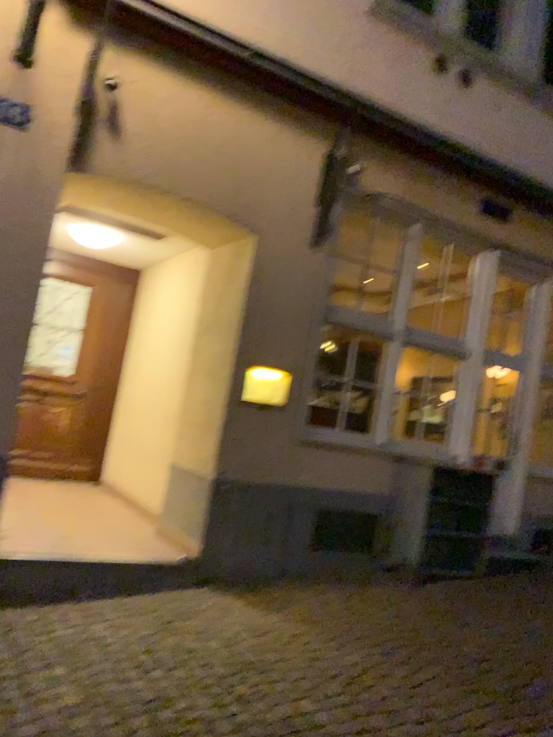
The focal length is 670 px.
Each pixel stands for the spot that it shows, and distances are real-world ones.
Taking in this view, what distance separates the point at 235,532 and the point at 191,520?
336mm

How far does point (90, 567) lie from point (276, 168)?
9.94ft

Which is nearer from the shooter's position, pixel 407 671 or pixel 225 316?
pixel 407 671

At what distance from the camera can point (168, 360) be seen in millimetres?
4919

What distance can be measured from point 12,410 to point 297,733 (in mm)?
2551

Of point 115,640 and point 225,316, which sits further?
point 225,316

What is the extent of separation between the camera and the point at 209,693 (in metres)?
2.87

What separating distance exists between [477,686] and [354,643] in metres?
0.70

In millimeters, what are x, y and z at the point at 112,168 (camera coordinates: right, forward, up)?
(-1068, 4364, 1301)

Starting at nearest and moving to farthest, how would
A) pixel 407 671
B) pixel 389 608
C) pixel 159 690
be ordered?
1. pixel 159 690
2. pixel 407 671
3. pixel 389 608

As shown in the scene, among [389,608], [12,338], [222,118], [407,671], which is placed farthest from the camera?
[222,118]

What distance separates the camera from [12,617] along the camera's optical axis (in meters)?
3.36

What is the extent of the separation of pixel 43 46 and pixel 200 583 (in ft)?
11.8

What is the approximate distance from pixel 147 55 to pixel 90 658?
3.68m

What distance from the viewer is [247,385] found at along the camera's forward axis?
4.87 meters

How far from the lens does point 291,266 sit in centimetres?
493

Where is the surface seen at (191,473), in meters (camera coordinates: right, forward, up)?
(-0.61, 4.75, -0.74)

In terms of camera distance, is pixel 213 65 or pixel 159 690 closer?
pixel 159 690

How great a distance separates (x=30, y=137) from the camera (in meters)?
4.10

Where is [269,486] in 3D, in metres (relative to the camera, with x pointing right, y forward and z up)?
(-0.05, 4.90, -0.86)

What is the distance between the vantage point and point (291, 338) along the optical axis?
4.92 m

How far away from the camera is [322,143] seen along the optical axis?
494cm

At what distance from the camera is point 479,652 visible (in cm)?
368
